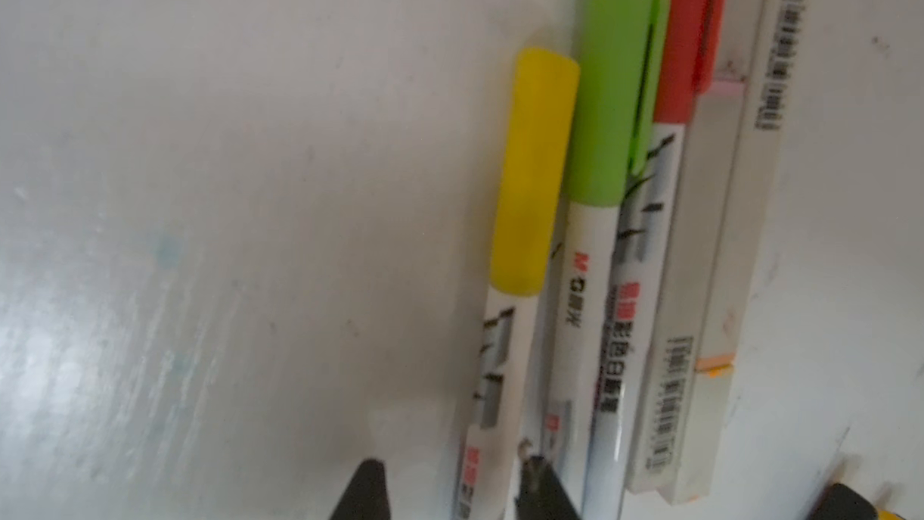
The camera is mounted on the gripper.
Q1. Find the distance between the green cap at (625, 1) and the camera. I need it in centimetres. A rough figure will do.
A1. 9

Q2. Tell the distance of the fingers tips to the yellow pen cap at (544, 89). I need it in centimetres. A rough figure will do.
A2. 7

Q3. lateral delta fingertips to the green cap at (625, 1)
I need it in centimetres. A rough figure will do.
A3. right: 3

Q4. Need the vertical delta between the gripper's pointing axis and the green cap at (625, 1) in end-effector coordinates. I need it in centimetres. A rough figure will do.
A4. up: 8

